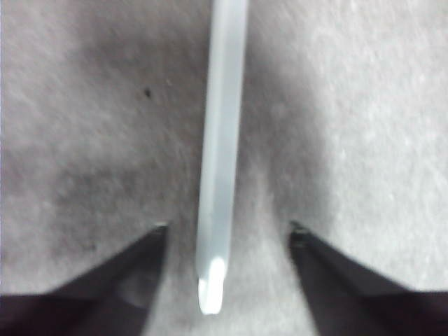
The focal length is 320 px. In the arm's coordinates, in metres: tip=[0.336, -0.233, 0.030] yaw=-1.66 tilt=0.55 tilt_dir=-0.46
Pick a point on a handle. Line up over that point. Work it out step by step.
Handle: pixel (220, 154)
Going straight down, the gripper lands at: (222, 231)
Offset right in the image: about -0.001 m
Offset up in the image: about 0.036 m
Image right, in the arm's axes = (cos(yaw), sin(yaw)) = (cos(-1.66), sin(-1.66)) = (-0.089, -0.996)
Image up, in the arm's axes = (-sin(yaw), cos(yaw)) = (0.996, -0.089)
Move = offset right * image right + offset up * image up = -0.001 * (-0.089, -0.996) + 0.036 * (0.996, -0.089) = (0.036, -0.002) m
New position = tip + move = (0.336, -0.233) + (0.036, -0.002) = (0.372, -0.235) m
Length of the move = sqrt(0.036^2 + (-0.002)^2) = 0.036 m
Lined up before moving (within 0.02 m)? 0.036 >= 0.02, so no
